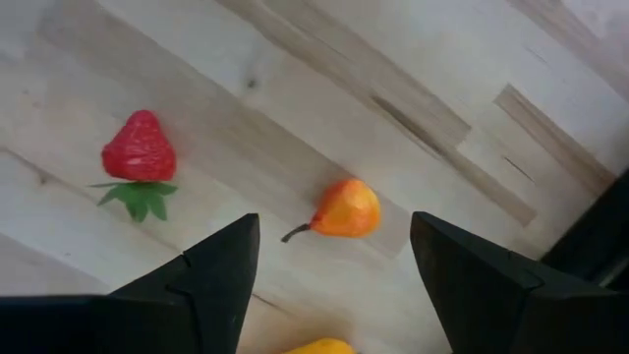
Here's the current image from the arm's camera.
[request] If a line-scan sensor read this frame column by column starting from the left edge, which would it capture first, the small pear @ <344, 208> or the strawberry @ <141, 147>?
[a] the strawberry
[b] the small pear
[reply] [a]
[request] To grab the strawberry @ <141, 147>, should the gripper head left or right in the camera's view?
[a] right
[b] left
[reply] [b]
